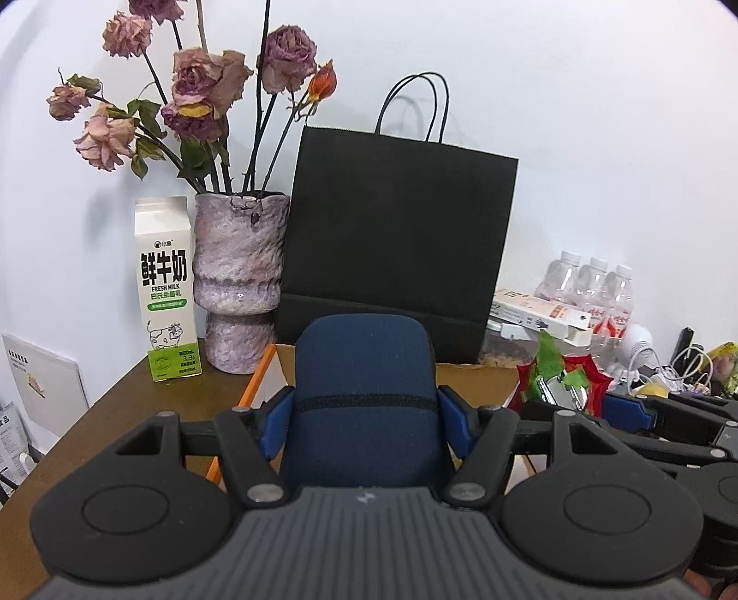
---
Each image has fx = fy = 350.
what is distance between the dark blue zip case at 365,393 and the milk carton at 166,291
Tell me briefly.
0.337 m

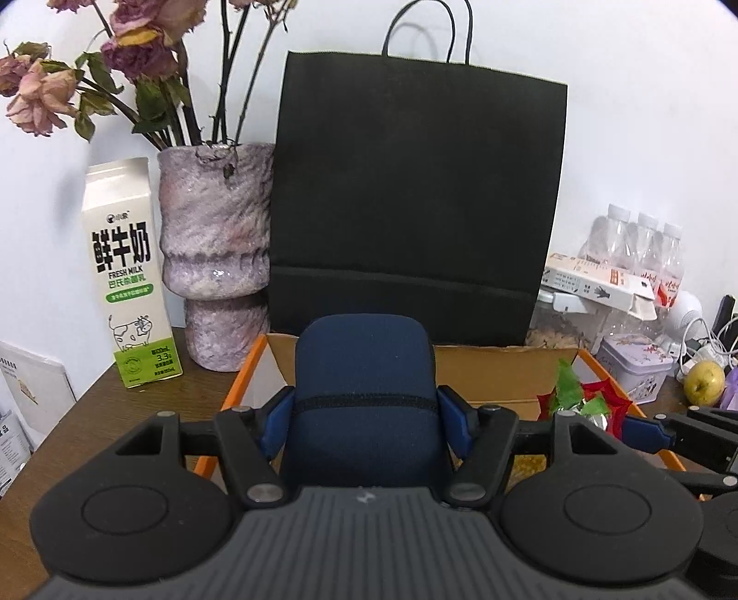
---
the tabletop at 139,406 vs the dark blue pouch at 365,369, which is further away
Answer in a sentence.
The tabletop is the farther one.

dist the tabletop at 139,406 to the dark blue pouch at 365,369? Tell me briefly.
Approximately 0.280 m.

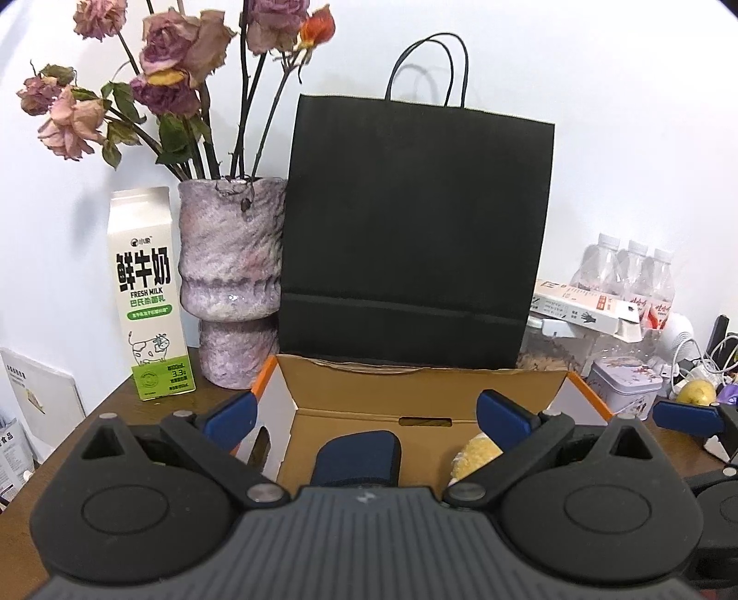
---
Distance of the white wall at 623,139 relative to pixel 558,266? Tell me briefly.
Roughly 0.227 m.

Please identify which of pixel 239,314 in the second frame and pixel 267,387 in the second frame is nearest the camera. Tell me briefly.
pixel 267,387 in the second frame

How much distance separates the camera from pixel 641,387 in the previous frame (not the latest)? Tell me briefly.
0.312 m.

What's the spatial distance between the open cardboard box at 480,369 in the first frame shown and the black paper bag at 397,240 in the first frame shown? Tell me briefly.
Roughly 0.190 m in a straight line.

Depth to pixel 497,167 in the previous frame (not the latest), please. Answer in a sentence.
It's roughly 0.258 m from the lens.

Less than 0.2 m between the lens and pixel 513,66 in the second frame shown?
No

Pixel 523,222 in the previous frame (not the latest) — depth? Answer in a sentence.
It's 0.272 m away.

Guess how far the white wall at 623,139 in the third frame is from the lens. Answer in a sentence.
It's roughly 0.349 m from the lens.

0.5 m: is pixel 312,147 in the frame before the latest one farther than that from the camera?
No

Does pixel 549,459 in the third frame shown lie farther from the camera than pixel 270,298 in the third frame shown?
No

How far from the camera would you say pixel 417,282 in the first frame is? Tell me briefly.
0.395 m.

